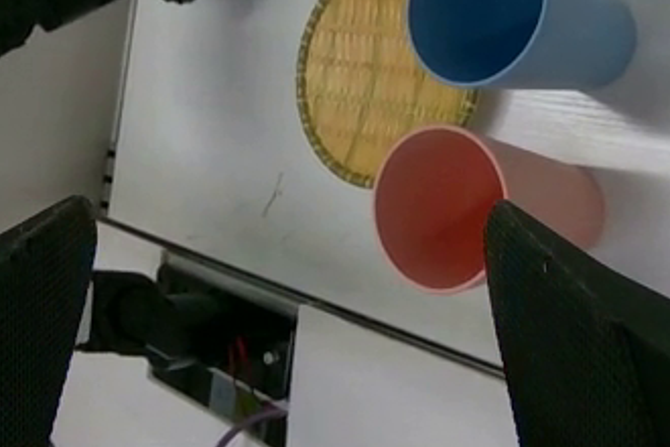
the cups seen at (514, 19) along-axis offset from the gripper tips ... 0.260 meters
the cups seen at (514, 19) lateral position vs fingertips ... right by 0.118 meters
